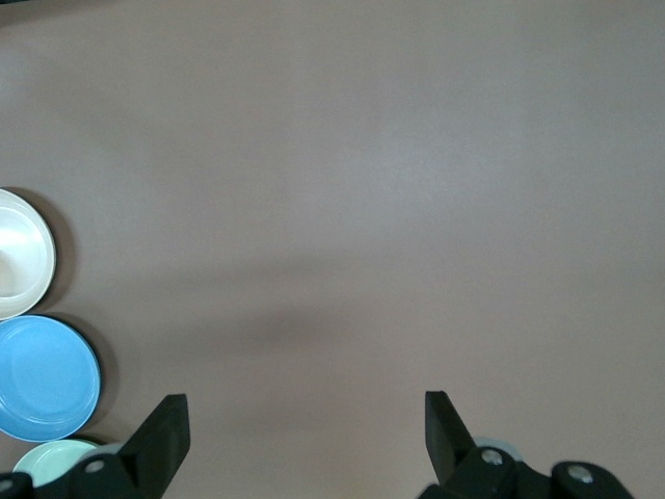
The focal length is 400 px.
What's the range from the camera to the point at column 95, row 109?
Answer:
Roughly 58.3 cm.
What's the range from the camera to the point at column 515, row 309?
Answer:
Roughly 59.2 cm.
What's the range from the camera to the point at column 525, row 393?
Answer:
Roughly 60.6 cm.
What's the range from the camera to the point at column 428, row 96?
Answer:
Roughly 56.3 cm.
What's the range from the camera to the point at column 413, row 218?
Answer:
Roughly 58.3 cm.
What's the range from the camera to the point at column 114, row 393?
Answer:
Roughly 63.1 cm.
